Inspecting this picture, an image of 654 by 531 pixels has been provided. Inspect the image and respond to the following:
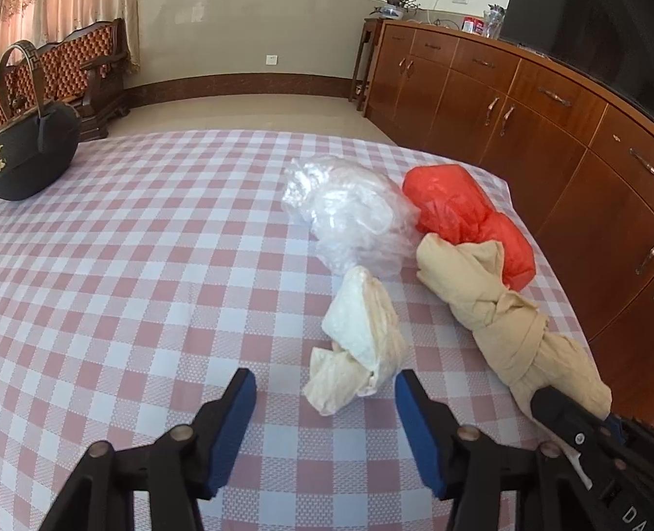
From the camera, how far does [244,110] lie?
69.04 inches

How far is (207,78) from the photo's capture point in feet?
6.088

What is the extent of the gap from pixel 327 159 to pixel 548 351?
0.547 feet

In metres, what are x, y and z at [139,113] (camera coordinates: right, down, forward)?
(-1.374, -1.185, 1.691)

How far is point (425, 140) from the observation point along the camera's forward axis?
4.364ft

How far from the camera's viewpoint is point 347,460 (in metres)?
0.102

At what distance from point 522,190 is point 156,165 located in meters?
1.036

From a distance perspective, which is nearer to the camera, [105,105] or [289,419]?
[289,419]

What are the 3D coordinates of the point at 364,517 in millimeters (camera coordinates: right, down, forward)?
(16, 98, 85)

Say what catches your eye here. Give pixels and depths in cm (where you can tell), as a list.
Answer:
- black handled basket [29,162]
- pink checked tablecloth [136,284]: 14.9 cm
- clear plastic bag [350,211]
- cream crumpled wad [360,328]: 11.1 cm

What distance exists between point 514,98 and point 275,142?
0.981m

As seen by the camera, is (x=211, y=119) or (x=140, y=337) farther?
(x=211, y=119)

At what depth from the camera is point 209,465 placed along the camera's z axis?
0.058 metres

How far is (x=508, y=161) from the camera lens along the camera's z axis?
878mm

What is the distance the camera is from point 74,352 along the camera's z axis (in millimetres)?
111

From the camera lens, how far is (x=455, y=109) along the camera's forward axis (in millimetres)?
1087

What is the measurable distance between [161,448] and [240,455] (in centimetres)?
4.9

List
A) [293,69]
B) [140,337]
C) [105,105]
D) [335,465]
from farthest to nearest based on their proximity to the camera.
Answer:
[293,69]
[105,105]
[140,337]
[335,465]
